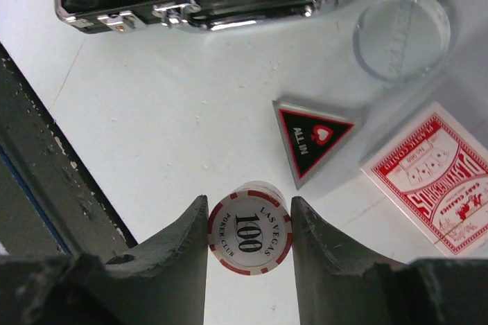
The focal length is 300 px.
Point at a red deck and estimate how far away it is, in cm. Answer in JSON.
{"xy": [447, 177], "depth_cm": 19.6}
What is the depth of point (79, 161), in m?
0.277
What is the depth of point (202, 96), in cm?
24.7
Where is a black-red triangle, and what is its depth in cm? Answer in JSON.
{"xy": [310, 135], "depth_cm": 22.4}
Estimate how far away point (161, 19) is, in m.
0.224
